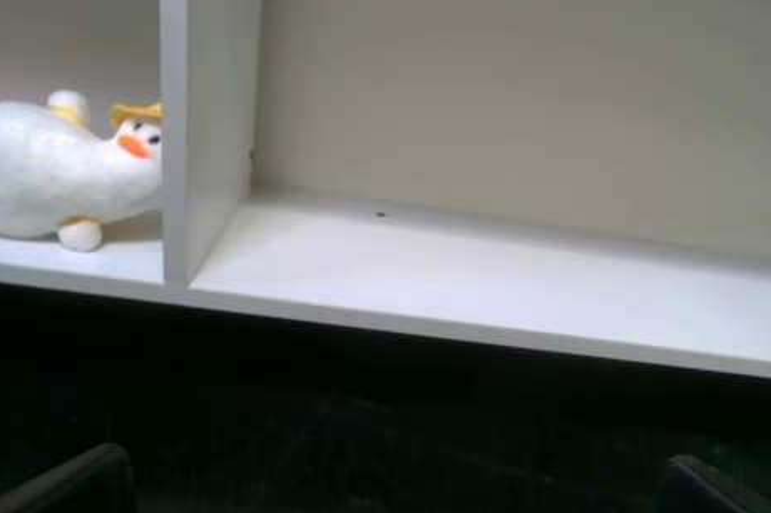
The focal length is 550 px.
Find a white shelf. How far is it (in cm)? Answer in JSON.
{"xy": [532, 286], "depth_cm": 37.3}
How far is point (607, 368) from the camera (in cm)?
46.4
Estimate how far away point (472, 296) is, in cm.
34.5
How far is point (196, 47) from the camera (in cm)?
26.3
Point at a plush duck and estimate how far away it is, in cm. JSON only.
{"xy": [49, 171], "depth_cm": 29.1}
